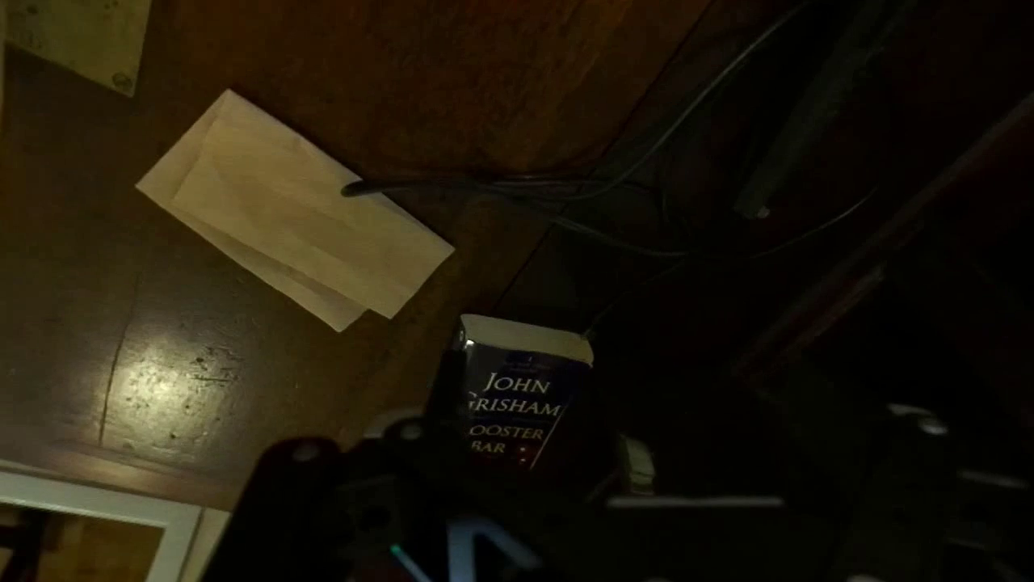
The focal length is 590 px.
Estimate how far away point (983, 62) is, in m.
0.369
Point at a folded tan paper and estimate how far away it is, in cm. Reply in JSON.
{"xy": [299, 203], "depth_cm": 39.6}
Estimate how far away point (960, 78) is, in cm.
37.5
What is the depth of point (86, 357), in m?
0.483
